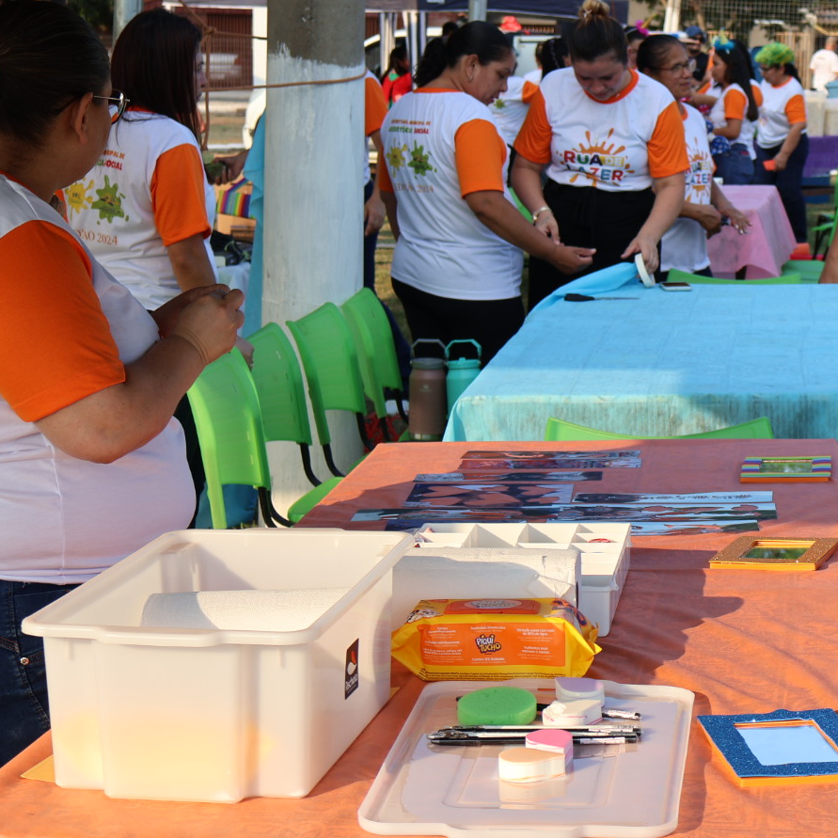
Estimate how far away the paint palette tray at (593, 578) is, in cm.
193.2
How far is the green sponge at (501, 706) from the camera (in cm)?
143.9
